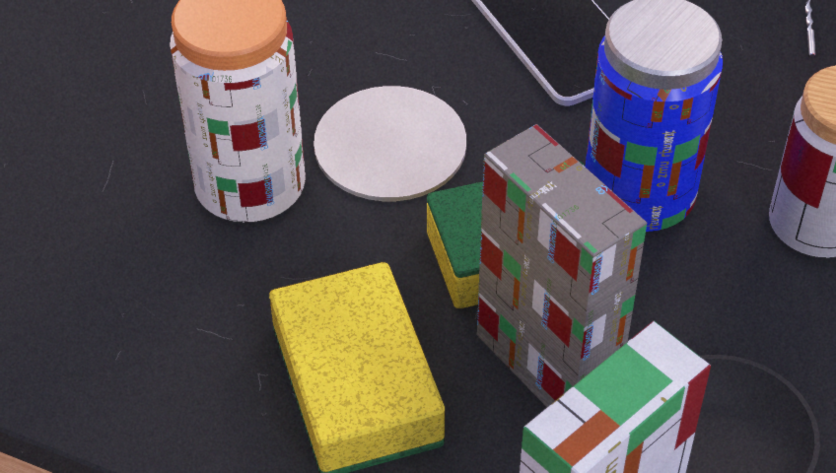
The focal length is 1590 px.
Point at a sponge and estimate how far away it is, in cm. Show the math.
Position in the image: (357, 370)
Opposite edges: (329, 276), (388, 460)
Size in pixels = √((388 − 329)² + (460 − 276)²) = 193 px
True size ≈ 11.8 cm
Depth = focal length × true size / size in pixels = 1590 × 11.8 / 193 = 97.2 cm
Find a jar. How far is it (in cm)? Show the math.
Position in the image: (239, 105)
Opposite edges: (181, 114), (298, 103)
Size in pixels = √((298 − 181)² + (114 − 103)²) = 118 px
True size ≈ 7.1 cm
Depth = focal length × true size / size in pixels = 1590 × 7.1 / 118 = 95.7 cm
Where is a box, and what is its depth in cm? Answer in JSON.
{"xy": [553, 264], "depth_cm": 84.1}
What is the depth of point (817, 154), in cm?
94.0
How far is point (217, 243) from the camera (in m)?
1.02
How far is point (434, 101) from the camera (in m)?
1.09
